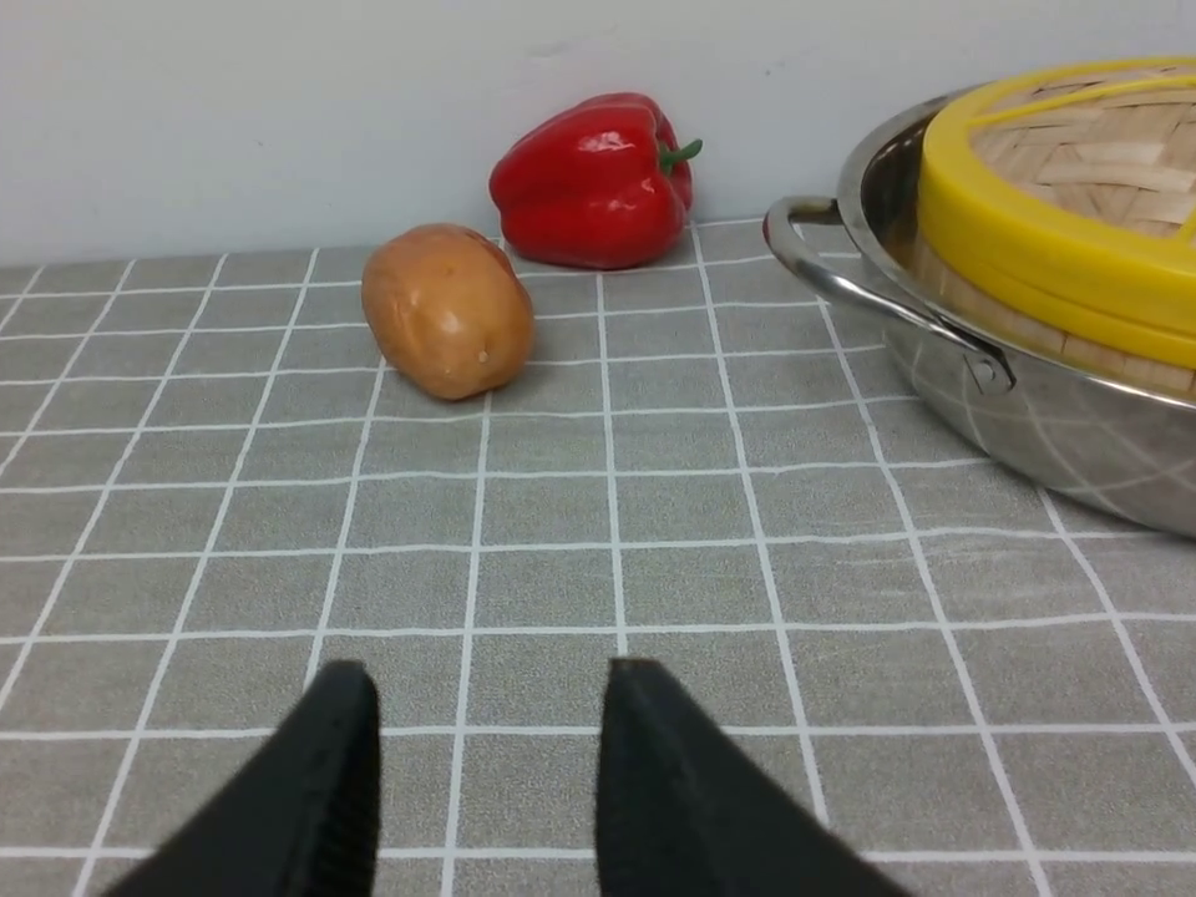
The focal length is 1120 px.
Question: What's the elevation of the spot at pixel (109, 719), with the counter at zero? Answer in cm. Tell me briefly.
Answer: Its height is 0.0 cm.

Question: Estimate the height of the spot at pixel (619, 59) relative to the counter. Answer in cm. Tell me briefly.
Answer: Its height is 8.1 cm.

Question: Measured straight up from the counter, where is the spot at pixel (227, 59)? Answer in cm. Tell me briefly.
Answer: Its height is 9.4 cm.

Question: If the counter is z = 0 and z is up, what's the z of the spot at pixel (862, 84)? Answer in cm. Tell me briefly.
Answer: Its height is 6.1 cm.

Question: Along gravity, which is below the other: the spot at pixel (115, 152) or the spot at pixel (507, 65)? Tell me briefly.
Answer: It's the spot at pixel (115, 152).

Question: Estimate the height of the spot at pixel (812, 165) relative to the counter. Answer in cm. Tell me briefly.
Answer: Its height is 2.3 cm.

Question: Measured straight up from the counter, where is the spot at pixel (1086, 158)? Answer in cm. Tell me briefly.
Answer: Its height is 7.5 cm.

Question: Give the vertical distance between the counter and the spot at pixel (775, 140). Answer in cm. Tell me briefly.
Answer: It's 3.6 cm up.

